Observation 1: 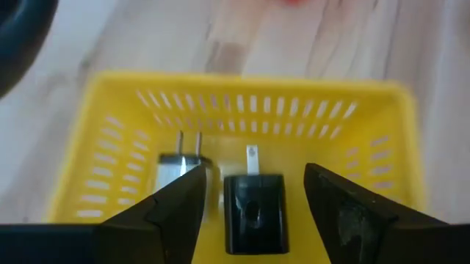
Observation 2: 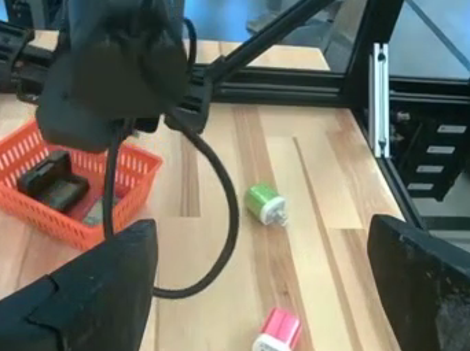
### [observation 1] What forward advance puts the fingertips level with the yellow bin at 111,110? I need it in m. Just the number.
0.029

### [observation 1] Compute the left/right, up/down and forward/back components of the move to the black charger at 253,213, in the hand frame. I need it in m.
left by 0.002 / down by 0.021 / forward by 0.000

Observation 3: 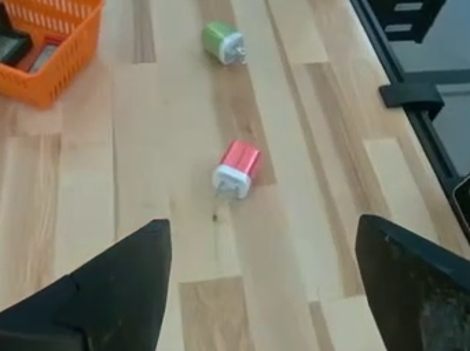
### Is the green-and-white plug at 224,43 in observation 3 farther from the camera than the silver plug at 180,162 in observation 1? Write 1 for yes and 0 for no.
1

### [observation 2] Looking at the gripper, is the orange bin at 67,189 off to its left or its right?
left

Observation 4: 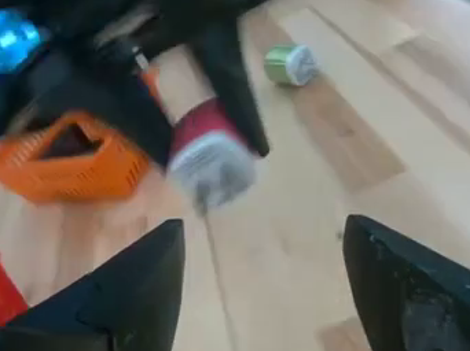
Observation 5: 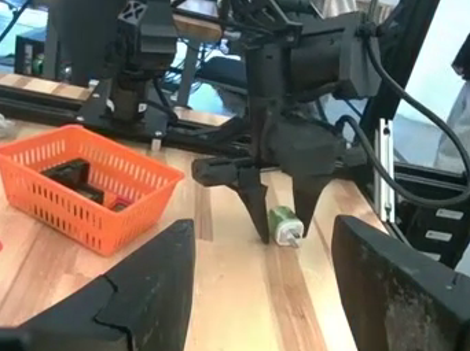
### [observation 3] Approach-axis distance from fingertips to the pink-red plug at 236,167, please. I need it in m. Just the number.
0.225

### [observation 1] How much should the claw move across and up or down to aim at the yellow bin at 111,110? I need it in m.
left by 0.079 / up by 0.023

